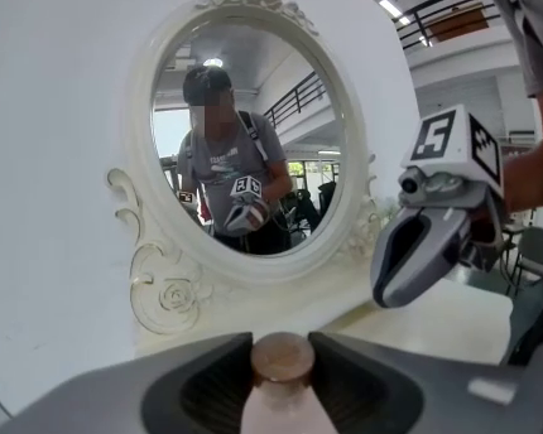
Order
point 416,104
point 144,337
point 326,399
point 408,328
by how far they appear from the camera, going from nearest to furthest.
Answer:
point 326,399 → point 144,337 → point 408,328 → point 416,104

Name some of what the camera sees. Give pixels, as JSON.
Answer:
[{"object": "small container", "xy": [291, 429]}]

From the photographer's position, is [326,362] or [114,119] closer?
[326,362]

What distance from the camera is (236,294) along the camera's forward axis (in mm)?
370

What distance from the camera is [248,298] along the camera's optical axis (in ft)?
1.253

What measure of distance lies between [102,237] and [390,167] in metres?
0.820

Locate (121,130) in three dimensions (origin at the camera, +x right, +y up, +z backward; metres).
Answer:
(-0.237, 0.144, -0.250)

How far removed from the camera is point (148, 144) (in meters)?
0.269

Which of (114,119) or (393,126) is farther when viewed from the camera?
(393,126)

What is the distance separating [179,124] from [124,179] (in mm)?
149

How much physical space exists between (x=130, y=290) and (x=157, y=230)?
119mm

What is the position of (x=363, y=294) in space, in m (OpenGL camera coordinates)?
(0.213, -0.177, -0.389)

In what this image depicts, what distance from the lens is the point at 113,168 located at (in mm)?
250

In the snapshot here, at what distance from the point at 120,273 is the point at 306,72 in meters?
0.641

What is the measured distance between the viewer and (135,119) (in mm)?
256

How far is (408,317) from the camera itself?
1.291ft

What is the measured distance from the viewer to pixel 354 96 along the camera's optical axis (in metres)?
0.473

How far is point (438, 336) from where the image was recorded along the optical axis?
0.995ft
